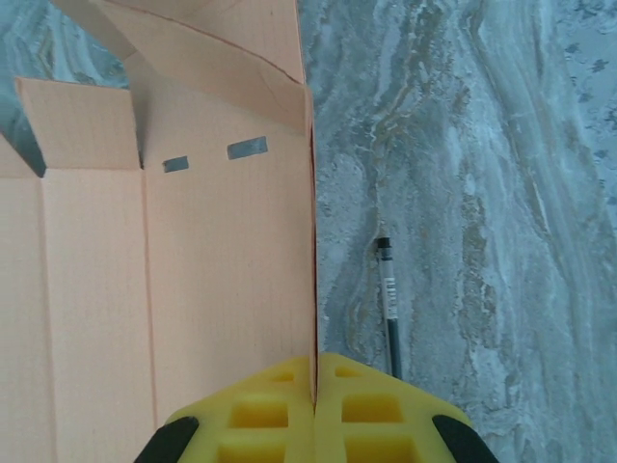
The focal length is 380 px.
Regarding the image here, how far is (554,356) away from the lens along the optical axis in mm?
328

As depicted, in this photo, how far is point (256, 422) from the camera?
0.239ft

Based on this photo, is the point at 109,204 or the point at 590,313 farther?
the point at 590,313

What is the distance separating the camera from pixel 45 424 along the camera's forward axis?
5.98 inches

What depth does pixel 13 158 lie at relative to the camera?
147 millimetres

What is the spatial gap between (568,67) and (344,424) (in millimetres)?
481

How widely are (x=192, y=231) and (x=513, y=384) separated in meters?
0.28

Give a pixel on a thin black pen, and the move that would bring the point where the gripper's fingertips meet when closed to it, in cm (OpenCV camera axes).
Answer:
(388, 299), offset (5.1, 0.9, 15.3)

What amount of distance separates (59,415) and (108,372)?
0.91 inches

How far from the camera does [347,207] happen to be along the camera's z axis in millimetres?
243

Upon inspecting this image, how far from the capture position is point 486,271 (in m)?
0.30

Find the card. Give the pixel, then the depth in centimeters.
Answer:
(193, 270), 15.5 centimeters

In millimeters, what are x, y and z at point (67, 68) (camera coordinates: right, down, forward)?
(-115, -77, 177)

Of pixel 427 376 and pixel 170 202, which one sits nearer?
pixel 170 202

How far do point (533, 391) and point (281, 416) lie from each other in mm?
322

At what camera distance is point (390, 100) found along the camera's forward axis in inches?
10.54

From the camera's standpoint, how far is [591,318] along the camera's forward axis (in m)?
0.36

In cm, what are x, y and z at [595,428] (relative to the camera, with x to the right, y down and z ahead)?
(26.4, 18.2, 34.6)
